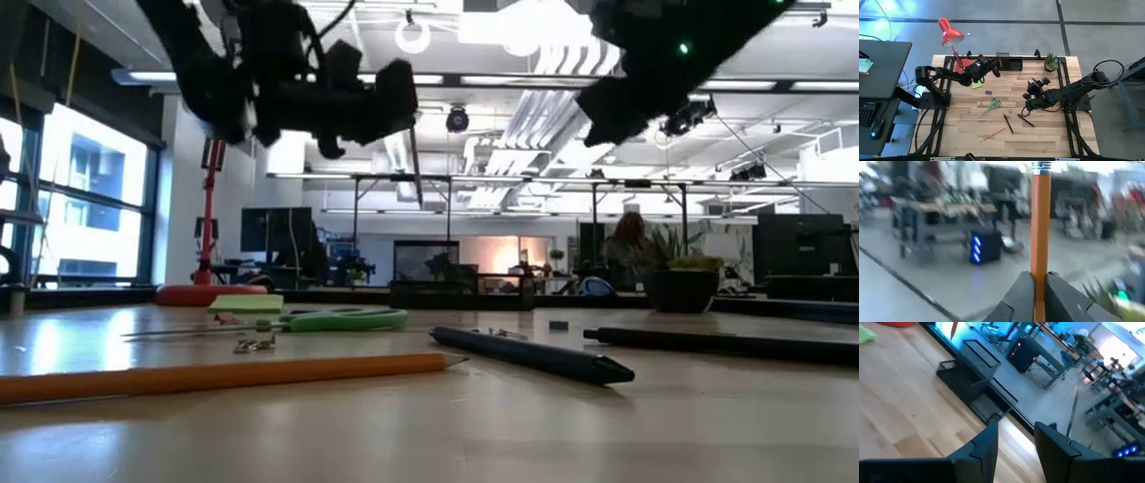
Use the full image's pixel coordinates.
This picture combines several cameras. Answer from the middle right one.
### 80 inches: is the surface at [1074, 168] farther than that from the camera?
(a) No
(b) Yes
(b) Yes

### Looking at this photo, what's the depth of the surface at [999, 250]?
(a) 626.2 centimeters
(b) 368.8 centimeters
(b) 368.8 centimeters

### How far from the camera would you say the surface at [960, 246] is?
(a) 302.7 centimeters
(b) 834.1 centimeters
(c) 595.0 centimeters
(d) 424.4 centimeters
(d) 424.4 centimeters

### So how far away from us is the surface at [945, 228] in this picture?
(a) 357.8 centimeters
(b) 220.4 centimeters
(a) 357.8 centimeters

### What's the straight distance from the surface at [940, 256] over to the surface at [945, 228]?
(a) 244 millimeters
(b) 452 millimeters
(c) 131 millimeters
(b) 452 millimeters

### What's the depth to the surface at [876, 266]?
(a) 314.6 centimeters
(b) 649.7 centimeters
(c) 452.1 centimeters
(a) 314.6 centimeters

